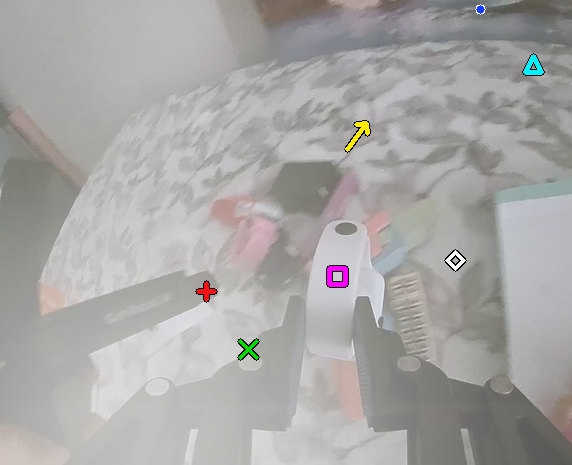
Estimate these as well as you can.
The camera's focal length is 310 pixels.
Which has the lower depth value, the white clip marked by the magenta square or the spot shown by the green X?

The white clip marked by the magenta square.

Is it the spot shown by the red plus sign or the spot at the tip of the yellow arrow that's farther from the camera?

The more distant is the spot at the tip of the yellow arrow.

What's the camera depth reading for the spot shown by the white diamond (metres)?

Roughly 0.185 meters from the viewpoint.

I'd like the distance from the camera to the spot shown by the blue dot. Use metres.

Roughly 0.245 meters.

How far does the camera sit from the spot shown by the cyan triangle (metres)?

Somewhere near 0.222 meters.

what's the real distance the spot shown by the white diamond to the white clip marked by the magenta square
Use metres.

Roughly 0.119 meters.

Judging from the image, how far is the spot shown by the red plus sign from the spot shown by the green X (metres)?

I'd say 0.063 meters.

